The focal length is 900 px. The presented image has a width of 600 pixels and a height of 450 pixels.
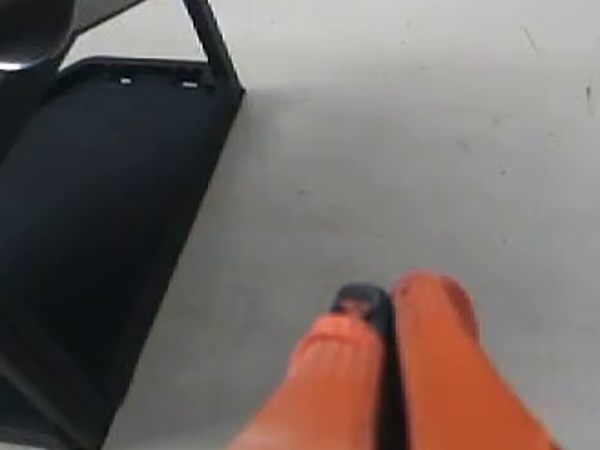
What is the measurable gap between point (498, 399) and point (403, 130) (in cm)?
45.3

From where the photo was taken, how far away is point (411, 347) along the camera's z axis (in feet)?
0.317

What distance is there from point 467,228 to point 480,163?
0.146 feet

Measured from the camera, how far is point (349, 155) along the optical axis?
0.530 metres

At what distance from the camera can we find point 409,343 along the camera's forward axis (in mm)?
97

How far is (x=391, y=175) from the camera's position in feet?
1.688

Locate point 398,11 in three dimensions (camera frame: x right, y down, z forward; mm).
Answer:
(65, -143, 592)

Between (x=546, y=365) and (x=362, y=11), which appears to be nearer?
(x=546, y=365)

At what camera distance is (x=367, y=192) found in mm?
512

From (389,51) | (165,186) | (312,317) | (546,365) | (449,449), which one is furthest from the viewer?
(389,51)

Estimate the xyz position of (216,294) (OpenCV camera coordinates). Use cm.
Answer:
(-4.4, 3.6, 49.7)

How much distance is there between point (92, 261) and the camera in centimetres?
50.8

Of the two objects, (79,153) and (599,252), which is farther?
(79,153)

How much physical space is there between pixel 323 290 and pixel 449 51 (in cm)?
18.3

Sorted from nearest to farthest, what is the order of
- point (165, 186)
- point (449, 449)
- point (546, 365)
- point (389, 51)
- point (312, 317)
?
point (449, 449), point (546, 365), point (312, 317), point (165, 186), point (389, 51)

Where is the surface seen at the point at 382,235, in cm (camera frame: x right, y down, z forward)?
(4.5, 0.6, 49.3)

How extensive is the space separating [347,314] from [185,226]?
1.374ft

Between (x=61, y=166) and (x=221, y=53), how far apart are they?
116mm

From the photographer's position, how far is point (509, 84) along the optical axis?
20.99 inches

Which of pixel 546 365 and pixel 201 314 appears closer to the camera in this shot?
pixel 546 365

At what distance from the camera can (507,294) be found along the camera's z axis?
456 millimetres

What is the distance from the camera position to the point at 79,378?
0.433 m
